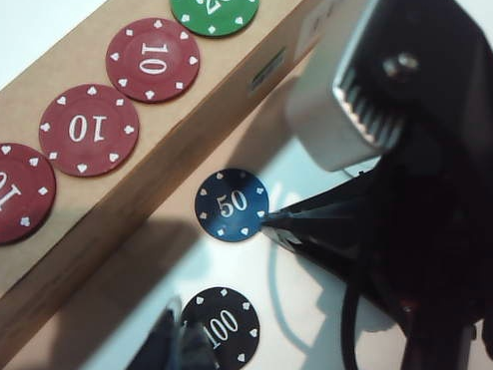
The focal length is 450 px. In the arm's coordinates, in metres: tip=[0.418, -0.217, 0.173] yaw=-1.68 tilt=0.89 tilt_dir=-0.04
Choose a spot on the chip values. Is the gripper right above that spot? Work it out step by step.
Chip values: at (155, 59)
Going straight down, the gripper lands at: (221, 330)
Offset right in the image ≈ -0.025 m
Offset up in the image ≈ 0.102 m
Image right, in the arm's axes = (cos(yaw), sin(yaw)) = (cos(-1.68), sin(-1.68)) = (-0.109, -0.994)
Image up, in the arm's axes = (-sin(yaw), cos(yaw)) = (0.994, -0.109)
Move = offset right * image right + offset up * image up = -0.025 * (-0.109, -0.994) + 0.102 * (0.994, -0.109) = (0.104, 0.014) m
Goal = tip + move = (0.418, -0.217) + (0.104, 0.014) = (0.522, -0.203) m
Length of the move = sqrt(0.104^2 + 0.014^2) = 0.105 m
Lined up (within 0.02 m)? 0.105 >= 0.02, so no
